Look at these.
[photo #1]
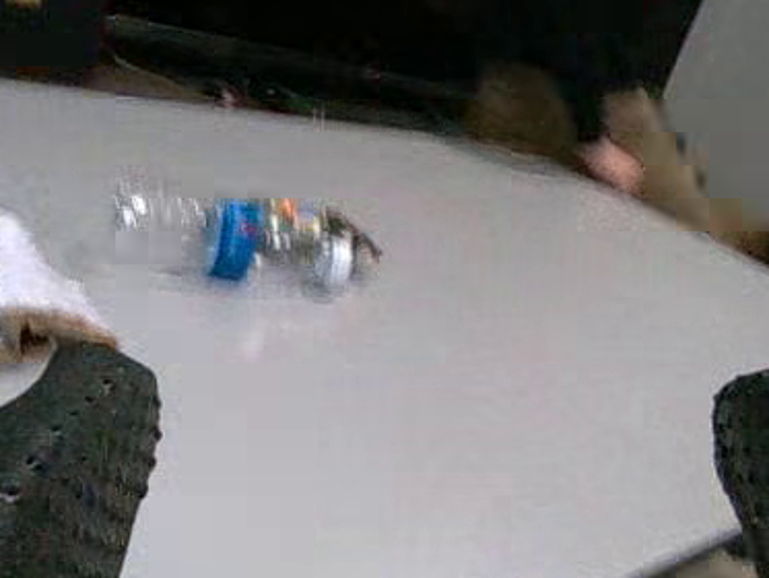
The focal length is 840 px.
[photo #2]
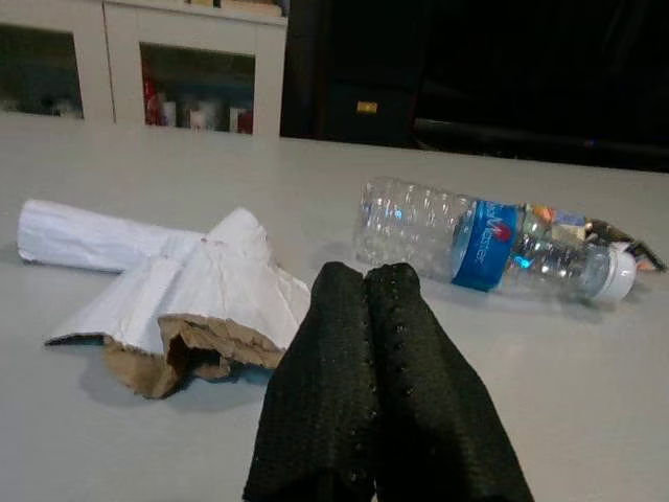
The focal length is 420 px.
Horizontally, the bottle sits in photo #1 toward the left.
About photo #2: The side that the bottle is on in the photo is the right.
